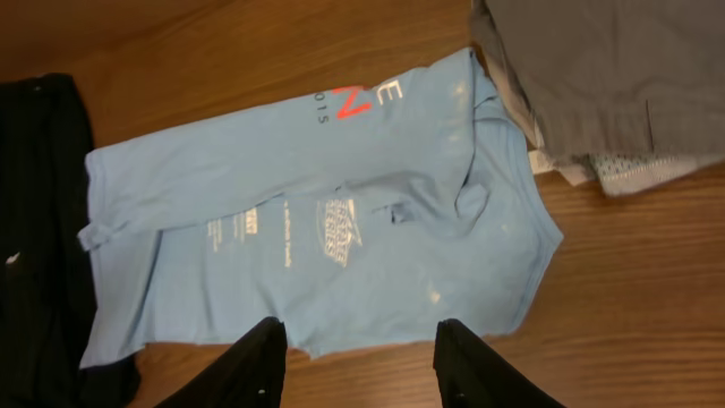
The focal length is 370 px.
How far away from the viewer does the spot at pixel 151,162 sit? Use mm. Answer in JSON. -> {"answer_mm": 596}
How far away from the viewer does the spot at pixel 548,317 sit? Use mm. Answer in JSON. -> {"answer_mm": 404}
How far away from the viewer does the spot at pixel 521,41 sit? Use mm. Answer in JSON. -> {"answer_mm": 339}
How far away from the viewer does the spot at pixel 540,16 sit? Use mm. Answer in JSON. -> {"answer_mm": 336}
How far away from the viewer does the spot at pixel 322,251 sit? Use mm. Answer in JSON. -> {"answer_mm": 492}
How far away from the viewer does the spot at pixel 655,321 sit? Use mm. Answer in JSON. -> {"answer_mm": 373}
